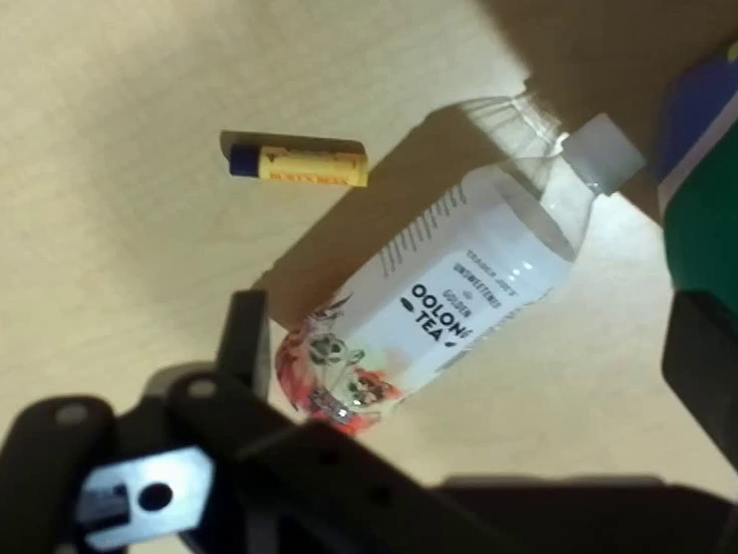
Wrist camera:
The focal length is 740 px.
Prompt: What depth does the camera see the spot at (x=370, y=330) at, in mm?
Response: 356

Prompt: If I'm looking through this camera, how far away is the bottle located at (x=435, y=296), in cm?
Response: 34.1

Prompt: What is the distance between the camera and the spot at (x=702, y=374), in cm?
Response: 15.1

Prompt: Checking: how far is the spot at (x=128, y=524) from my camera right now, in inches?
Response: 4.5

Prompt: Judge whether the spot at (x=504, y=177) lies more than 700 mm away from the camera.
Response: No

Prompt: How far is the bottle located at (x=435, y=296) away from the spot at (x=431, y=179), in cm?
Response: 6.9

